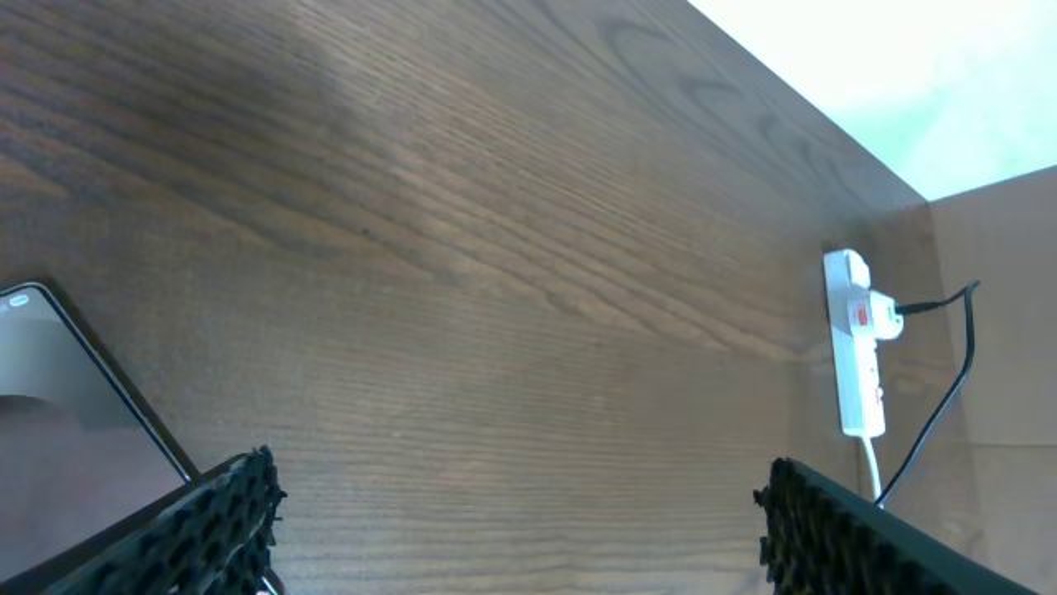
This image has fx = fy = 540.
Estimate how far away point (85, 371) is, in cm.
19.2
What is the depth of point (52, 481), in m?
0.184
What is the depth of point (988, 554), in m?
0.784
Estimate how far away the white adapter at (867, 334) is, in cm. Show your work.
Real size ≈ 20.4 cm
Edge pixels: (858, 253), (879, 435)
Size in pixels = sqrt((879 - 858)^2 + (435 - 253)^2) = 183 px
Distance from the camera = focal length * real size / size in pixels = 540 * 20.4 / 183 = 60.2 cm
